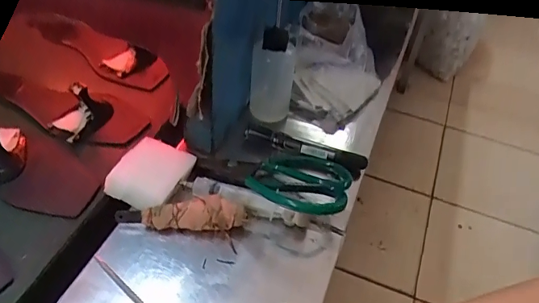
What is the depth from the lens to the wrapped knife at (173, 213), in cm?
44.0
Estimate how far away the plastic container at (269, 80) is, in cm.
59.8
